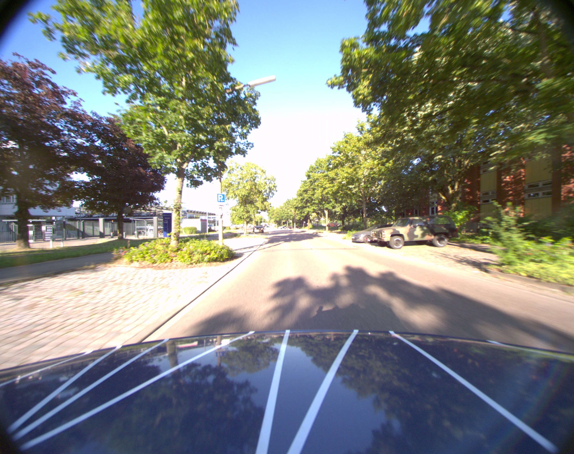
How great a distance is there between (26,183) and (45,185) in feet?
3.12

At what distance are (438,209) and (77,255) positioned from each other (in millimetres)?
40069

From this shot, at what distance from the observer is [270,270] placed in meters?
7.67

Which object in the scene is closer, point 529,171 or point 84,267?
point 84,267

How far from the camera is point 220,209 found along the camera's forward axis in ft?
31.5

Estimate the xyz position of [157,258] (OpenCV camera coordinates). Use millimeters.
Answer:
(-5111, 1153, 7871)

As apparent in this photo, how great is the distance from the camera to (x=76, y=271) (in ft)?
22.9

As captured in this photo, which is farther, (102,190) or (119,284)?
(102,190)

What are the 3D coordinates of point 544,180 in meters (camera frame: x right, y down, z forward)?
(22.71, -4.27, 17.82)

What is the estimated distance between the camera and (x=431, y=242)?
41.3ft

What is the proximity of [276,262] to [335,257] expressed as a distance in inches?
121

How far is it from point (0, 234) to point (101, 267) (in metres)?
48.5

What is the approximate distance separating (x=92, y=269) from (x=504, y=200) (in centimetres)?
3238

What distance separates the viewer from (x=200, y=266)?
25.7 feet

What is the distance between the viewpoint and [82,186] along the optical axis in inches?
624

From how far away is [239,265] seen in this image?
28.7ft

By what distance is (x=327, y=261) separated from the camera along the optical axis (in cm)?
912

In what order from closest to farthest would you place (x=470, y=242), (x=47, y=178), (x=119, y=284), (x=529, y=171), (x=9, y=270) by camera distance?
(x=119, y=284)
(x=9, y=270)
(x=47, y=178)
(x=470, y=242)
(x=529, y=171)

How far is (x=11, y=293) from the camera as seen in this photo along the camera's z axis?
498 centimetres

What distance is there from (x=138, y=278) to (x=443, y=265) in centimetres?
1127

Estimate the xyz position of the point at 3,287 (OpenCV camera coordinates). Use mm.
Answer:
(-7320, 1507, 5188)

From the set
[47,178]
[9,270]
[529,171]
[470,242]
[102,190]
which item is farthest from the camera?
[529,171]
